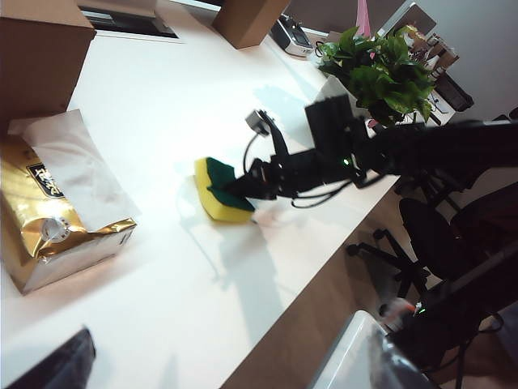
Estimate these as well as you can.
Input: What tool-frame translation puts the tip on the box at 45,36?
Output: left: 0.171 meters, then up: 0.048 meters, then forward: 0.256 meters
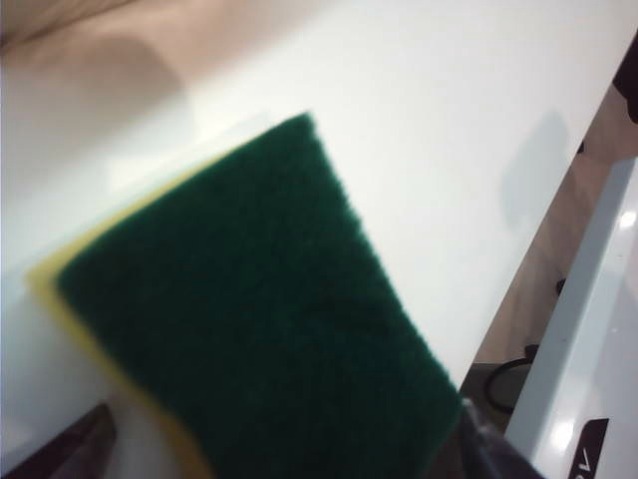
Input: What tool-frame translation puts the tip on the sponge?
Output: left: 0.011 meters, then up: 0.019 meters, then forward: 0.017 meters
